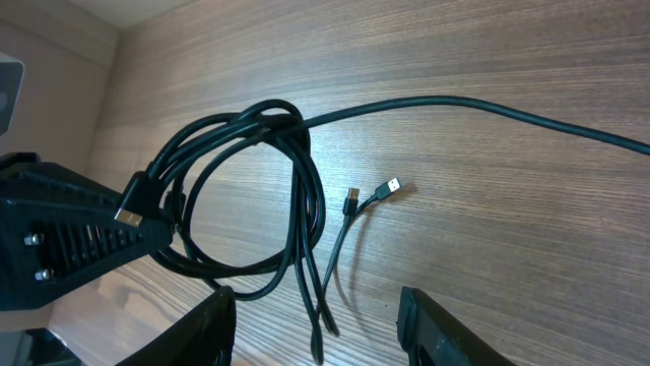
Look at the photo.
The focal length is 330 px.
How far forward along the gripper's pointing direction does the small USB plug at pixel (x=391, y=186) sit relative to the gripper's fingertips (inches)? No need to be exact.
11 inches
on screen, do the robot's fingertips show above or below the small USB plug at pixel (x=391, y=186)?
below
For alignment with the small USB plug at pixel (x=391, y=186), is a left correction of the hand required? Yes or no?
no
